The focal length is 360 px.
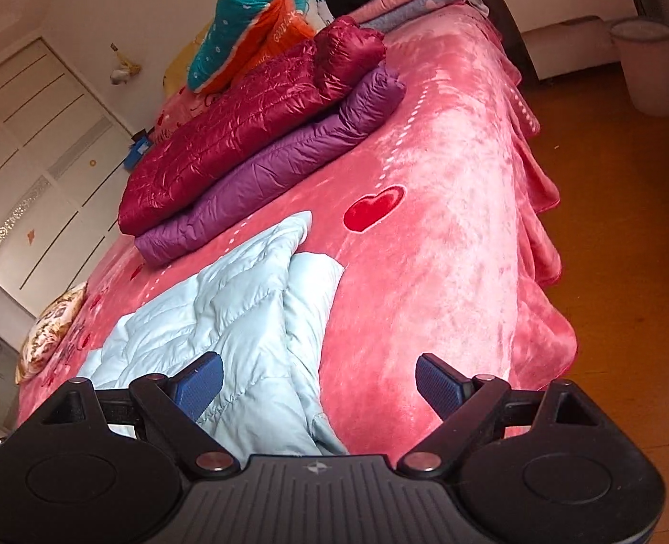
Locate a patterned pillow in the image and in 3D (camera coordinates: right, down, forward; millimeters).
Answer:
(49, 333), at (-890, 188, 829)

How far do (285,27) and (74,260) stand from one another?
7.023ft

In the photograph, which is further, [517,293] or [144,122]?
[144,122]

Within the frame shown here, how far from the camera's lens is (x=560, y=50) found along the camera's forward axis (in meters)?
0.924

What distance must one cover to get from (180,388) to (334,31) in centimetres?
53.7

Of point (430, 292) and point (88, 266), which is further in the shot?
point (88, 266)

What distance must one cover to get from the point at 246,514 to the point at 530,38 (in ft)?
4.807

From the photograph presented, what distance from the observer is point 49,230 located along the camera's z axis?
192.3 cm

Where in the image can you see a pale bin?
[651,65]

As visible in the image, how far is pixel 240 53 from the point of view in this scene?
114.7 cm

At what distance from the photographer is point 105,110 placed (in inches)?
92.09

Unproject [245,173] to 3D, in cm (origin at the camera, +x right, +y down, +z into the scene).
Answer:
(-13.0, -14.5, 49.5)

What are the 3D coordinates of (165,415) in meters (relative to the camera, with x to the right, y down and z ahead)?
(-0.040, 0.034, 0.072)

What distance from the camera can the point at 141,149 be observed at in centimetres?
230.6

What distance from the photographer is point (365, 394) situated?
192 mm

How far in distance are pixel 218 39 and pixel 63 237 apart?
1878 mm

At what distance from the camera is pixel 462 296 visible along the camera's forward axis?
0.766 ft

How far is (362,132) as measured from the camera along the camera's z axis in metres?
0.450

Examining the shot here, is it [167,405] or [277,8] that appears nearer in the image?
[167,405]

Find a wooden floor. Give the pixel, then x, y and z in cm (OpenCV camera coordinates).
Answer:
(627, 209), at (69.0, -15.0, 61.0)
